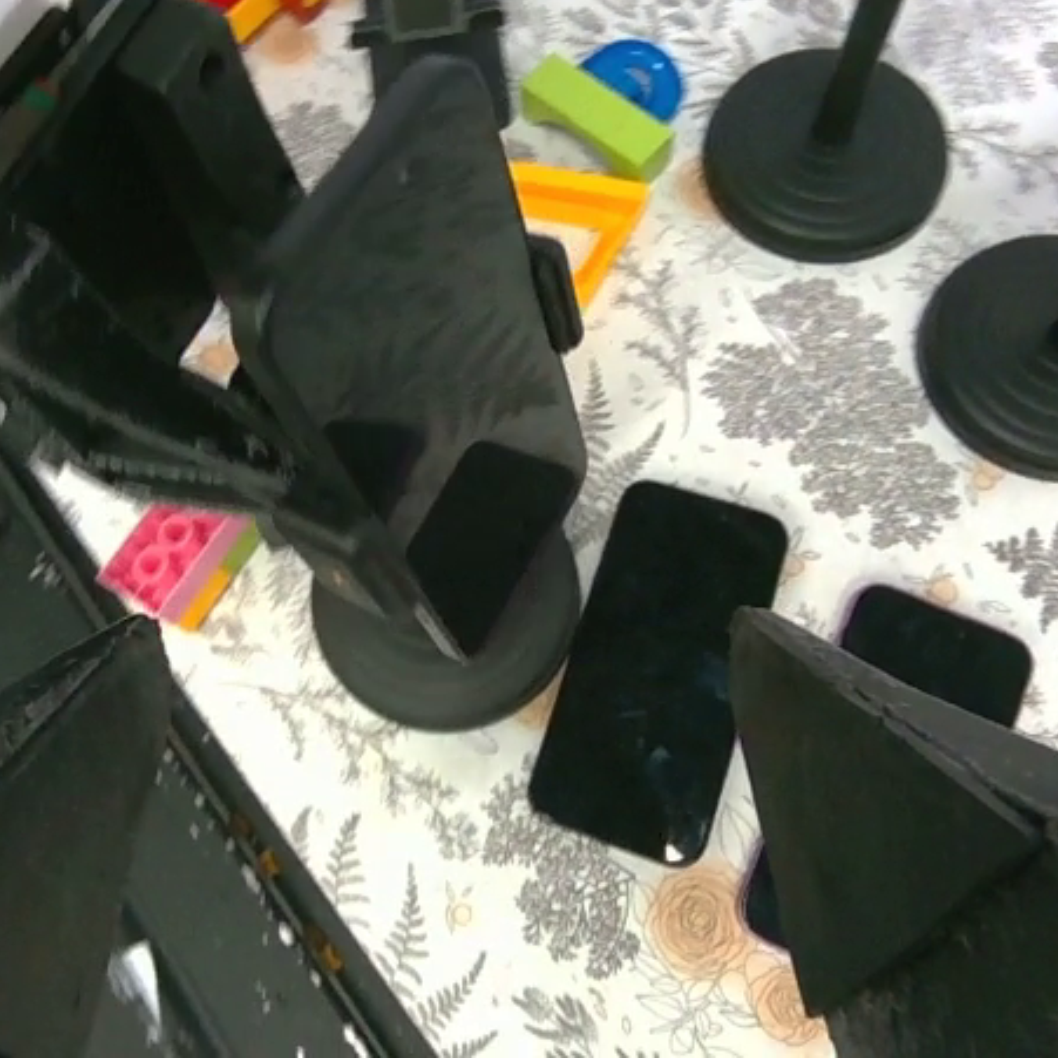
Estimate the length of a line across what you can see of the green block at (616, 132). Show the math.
Real size ≈ 7.9 cm
Opposite edges: (526, 77), (666, 163)
Size in the image = √((666 − 526)² + (163 − 77)²) = 164 px
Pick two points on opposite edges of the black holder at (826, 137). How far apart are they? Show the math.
Real size ≈ 9.3 cm
Opposite edges: (719, 105), (925, 94)
Size in the image = √((925 − 719)² + (105 − 94)²) = 206 px
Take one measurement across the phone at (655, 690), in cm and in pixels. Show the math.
Real size ≈ 14.6 cm
Opposite edges: (608, 843), (715, 501)
Size in the image = √((715 − 608)² + (843 − 501)²) = 358 px
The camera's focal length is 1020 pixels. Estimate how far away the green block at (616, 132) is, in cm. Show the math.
Depth = focal length × real size ÷ size in the image = 1020 × 7.9 ÷ 164 = 49.1 cm
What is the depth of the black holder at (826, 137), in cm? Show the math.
Depth = focal length × real size ÷ size in the image = 1020 × 9.3 ÷ 206 = 46.0 cm
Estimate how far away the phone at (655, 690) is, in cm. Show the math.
Depth = focal length × real size ÷ size in the image = 1020 × 14.6 ÷ 358 = 41.6 cm
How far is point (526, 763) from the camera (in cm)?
40.7
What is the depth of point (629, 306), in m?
0.468
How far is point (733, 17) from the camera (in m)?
0.514
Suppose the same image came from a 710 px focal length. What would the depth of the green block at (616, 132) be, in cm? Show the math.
Depth = focal length × real size ÷ size in the image = 710 × 7.9 ÷ 164 = 34.2 cm
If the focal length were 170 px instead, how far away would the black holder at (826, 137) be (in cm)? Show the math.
Depth = focal length × real size ÷ size in the image = 170 × 9.3 ÷ 206 = 7.7 cm
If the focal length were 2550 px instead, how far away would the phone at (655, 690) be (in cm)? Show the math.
Depth = focal length × real size ÷ size in the image = 2550 × 14.6 ÷ 358 = 104.0 cm
